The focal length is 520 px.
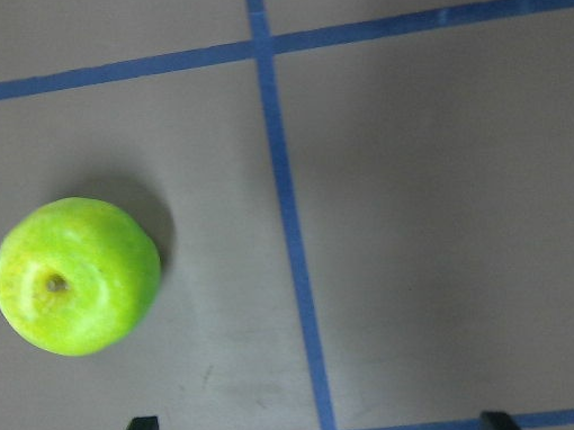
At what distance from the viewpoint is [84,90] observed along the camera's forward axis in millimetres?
297

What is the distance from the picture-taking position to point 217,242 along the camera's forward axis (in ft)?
1.008

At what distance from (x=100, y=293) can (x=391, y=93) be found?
0.606 feet

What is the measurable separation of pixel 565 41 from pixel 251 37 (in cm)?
16.6

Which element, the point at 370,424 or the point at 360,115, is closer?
the point at 360,115

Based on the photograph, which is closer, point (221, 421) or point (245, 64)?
point (245, 64)

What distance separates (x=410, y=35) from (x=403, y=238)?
0.362ft

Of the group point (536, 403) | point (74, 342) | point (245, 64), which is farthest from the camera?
point (536, 403)

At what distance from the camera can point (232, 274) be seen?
0.310 meters

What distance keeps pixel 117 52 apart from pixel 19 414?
0.778 ft

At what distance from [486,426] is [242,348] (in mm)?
198

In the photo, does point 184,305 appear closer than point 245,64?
No

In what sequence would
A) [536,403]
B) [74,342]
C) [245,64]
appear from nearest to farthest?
[74,342], [245,64], [536,403]

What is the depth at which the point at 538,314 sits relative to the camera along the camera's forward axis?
0.305 meters

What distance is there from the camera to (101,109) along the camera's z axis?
29.8 centimetres

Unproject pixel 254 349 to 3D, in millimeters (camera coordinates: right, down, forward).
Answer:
(-20, 83, 316)

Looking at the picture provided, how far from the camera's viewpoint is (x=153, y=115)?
0.297 m

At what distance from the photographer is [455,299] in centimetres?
30.6

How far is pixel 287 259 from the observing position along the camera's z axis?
307 mm

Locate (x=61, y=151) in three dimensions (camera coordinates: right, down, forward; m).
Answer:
(-0.131, -0.037, 0.303)

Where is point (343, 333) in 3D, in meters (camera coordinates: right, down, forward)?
(0.034, 0.072, 0.312)

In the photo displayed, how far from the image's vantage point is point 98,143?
301 mm

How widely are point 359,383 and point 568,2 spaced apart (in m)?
0.239
